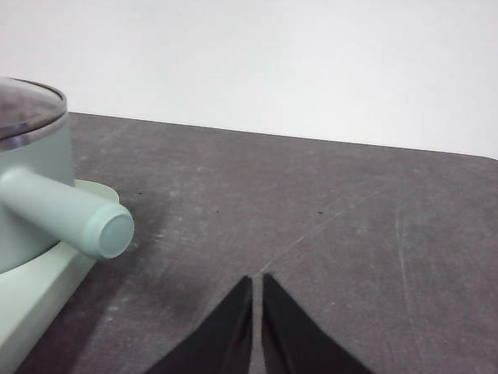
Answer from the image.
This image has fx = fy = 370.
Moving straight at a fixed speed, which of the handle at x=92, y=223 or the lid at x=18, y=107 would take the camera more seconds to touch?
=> the lid
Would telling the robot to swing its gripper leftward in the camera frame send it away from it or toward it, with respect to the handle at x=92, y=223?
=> toward it
